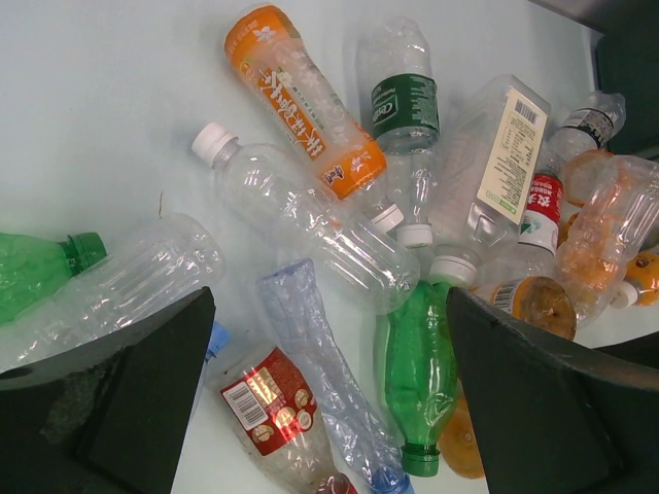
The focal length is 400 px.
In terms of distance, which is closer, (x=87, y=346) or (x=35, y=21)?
(x=87, y=346)

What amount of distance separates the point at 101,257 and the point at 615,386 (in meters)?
0.300

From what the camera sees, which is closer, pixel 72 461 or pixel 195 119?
pixel 72 461

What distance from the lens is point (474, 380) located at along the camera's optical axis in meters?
0.118

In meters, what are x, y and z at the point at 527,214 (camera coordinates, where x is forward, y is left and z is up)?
(0.414, -0.202, 0.037)

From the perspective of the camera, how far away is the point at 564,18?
24.02 inches

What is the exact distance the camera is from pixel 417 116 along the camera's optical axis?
0.368 m

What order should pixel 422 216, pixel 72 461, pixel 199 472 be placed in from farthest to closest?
pixel 422 216 > pixel 199 472 > pixel 72 461

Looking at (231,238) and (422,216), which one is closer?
(231,238)

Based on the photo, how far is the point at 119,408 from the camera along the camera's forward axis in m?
0.089

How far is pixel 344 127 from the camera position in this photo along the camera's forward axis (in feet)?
1.096

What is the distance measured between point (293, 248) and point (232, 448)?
162 millimetres

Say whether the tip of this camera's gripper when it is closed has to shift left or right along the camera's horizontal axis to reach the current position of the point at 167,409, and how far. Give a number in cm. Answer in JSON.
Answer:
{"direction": "left", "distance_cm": 4.4}

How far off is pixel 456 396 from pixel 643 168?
0.311 meters

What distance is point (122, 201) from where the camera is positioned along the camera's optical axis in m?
0.312

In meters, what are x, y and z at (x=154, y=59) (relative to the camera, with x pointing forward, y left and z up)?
(0.346, 0.154, 0.165)

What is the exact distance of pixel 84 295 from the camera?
264 millimetres

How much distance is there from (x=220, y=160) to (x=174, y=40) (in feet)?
0.437

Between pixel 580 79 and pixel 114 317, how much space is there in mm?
679

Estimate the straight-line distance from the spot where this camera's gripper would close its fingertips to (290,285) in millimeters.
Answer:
152

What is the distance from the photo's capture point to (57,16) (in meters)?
0.321

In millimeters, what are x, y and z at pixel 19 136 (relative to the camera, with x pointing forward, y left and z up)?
(294, 231, 84)

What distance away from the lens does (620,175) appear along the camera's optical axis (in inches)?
16.51

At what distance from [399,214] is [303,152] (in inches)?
3.95

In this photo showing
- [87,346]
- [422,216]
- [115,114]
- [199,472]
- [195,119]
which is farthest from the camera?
[422,216]

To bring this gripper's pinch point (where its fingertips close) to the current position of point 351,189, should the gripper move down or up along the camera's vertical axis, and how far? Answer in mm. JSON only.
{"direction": "up", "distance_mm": 68}

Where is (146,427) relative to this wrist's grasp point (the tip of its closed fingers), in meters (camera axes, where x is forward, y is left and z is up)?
(-0.049, 0.045, -0.027)
